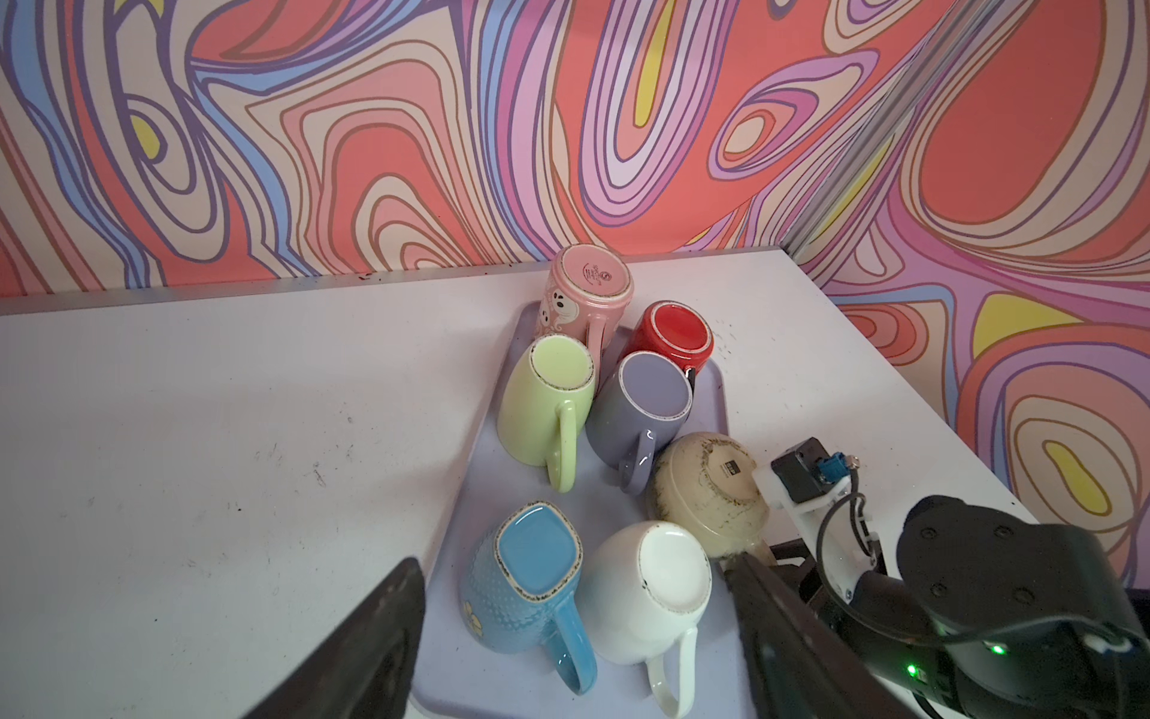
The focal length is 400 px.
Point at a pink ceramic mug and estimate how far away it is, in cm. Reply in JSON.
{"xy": [589, 293], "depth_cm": 37.5}
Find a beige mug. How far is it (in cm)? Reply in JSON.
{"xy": [704, 495], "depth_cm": 32.1}
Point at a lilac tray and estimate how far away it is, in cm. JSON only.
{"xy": [469, 680], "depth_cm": 27.9}
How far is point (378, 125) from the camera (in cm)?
39.7
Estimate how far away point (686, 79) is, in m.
0.50
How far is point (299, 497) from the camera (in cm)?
32.0
